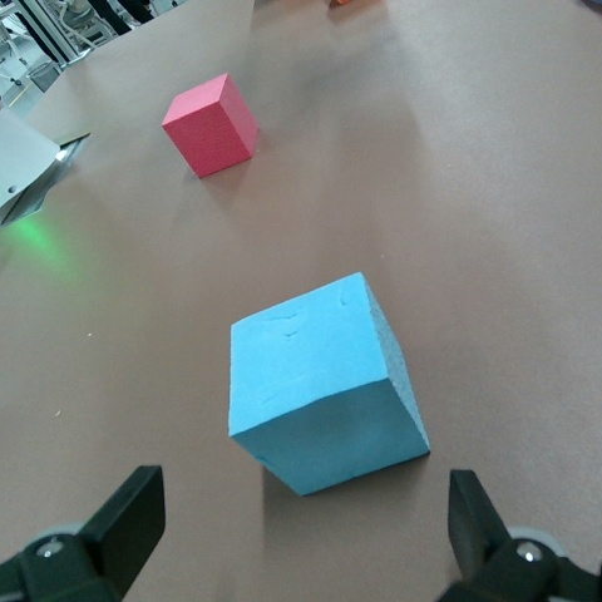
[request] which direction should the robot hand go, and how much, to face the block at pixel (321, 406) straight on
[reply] Roughly 0.1 inches right and 0.9 inches up.
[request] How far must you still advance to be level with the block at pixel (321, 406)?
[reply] I'd say 0.4 inches.
